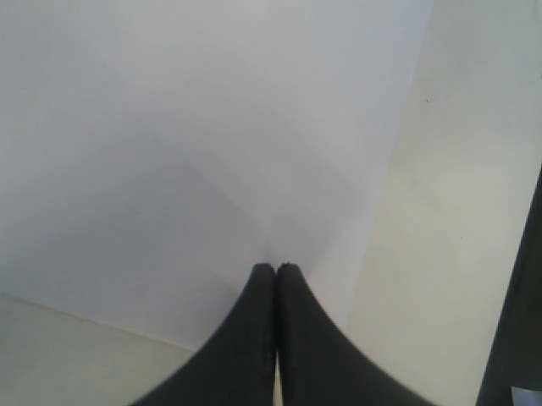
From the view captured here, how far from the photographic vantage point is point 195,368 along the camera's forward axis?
6.8 cm

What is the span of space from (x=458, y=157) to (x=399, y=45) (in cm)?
5.9

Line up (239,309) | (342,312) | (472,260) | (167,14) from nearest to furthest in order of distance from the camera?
(239,309) → (167,14) → (342,312) → (472,260)

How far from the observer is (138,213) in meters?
0.113

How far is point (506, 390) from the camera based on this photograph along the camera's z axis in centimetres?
19.5

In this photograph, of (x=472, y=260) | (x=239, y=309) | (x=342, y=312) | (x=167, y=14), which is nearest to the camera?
(x=239, y=309)

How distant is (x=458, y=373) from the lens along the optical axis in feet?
0.593

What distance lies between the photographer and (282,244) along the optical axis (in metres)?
0.137

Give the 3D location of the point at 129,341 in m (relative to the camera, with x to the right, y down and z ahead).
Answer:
(-0.036, 0.040, 0.108)

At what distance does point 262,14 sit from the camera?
0.471 feet

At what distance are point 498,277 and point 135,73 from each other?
187mm

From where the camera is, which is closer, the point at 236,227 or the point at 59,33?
the point at 59,33

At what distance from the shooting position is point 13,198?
3.87 inches

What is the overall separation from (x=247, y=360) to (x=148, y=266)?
51 millimetres

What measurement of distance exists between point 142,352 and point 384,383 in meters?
0.069

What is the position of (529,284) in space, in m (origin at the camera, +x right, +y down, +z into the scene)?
(0.133, 0.052, 0.216)

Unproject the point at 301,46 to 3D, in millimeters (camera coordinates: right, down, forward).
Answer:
(11, -50, 151)

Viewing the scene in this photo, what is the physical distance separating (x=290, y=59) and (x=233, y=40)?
0.075 feet

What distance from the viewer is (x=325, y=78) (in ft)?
0.512

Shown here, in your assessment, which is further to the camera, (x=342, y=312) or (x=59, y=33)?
(x=342, y=312)

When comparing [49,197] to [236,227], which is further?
[236,227]

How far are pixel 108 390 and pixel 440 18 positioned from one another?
202mm

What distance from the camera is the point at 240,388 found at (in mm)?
62
